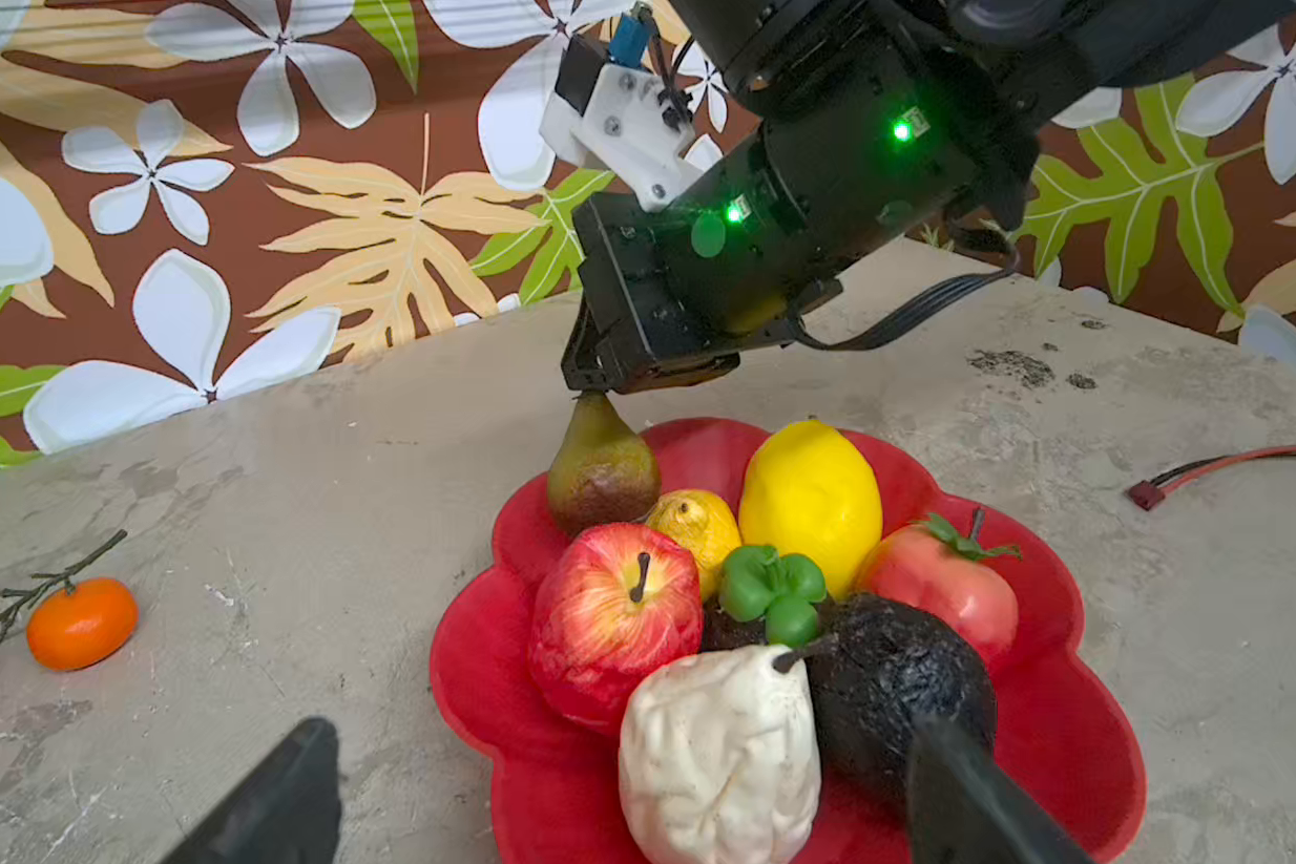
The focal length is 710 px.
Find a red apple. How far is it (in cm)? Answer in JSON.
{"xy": [618, 616], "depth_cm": 25.6}
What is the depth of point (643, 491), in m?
0.328
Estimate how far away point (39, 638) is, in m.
0.323
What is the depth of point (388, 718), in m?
0.307
